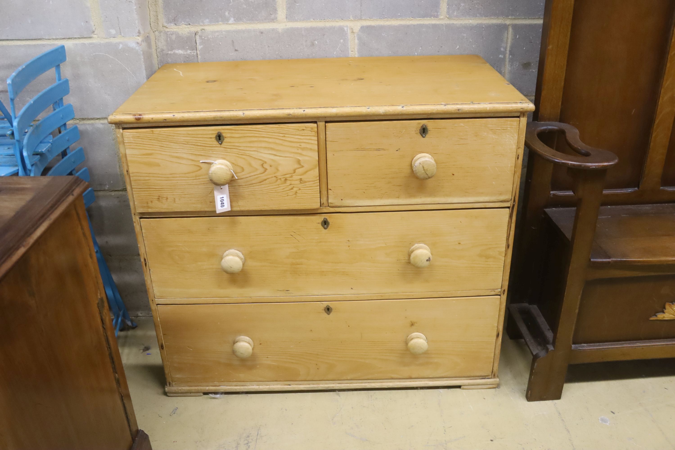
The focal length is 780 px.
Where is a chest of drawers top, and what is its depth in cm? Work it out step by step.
Location: (321, 92)
Endpoints: (109, 119), (510, 85)
Span in the image = √((510 - 109)² + (119 - 85)²) = 402 px
Real span ≈ 95.7 cm
Depth = focal length · real span / span in the image = 780 · 95.7 / 402 = 185.7 cm
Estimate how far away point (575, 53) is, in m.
1.971
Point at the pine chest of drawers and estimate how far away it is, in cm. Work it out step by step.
Location: (325, 221)
Endpoints: (136, 221), (514, 217)
Span in the image = √((514 - 136)² + (221 - 217)²) = 378 px
Real span ≈ 91.3 cm
Depth = focal length · real span / span in the image = 780 · 91.3 / 378 = 188.4 cm
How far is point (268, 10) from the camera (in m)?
2.135
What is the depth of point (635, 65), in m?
1.991
